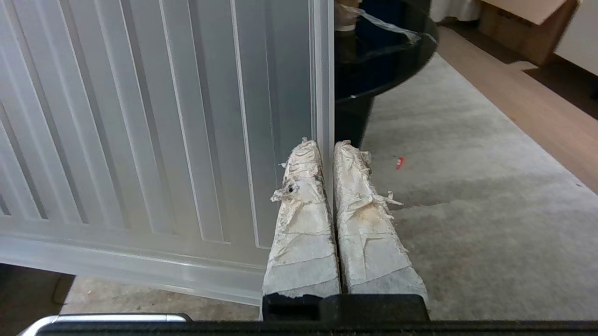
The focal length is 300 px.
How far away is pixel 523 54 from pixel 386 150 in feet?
3.58

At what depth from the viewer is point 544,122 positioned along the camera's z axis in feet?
3.83

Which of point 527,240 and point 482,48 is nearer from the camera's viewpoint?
point 527,240

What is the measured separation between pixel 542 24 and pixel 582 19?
8.52 inches

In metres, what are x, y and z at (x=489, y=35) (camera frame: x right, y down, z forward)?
(1.107, -0.793, 1.747)

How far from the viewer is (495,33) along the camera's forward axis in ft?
5.60

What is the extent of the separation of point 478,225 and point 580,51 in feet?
3.30

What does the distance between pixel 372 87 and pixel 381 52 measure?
0.574 feet

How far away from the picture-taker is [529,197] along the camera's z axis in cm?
91.1

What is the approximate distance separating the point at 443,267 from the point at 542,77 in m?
1.22

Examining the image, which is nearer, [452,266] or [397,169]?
[452,266]

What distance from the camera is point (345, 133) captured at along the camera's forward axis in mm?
883

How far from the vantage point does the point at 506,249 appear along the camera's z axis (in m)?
0.79

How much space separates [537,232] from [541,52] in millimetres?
1107

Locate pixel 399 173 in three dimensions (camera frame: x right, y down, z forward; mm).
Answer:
(334, 8, 1018)

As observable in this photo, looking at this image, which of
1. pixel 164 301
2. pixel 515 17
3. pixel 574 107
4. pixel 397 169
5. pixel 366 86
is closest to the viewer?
pixel 366 86

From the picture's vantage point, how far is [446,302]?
0.70m

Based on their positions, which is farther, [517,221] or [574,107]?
[574,107]

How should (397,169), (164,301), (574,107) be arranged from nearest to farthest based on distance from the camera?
1. (164,301)
2. (397,169)
3. (574,107)

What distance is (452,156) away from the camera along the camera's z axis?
1063 millimetres

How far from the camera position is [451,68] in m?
1.54

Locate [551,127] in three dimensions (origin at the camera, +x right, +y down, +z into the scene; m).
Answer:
(0.963, -0.169, 1.148)

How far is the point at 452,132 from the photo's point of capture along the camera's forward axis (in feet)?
3.81
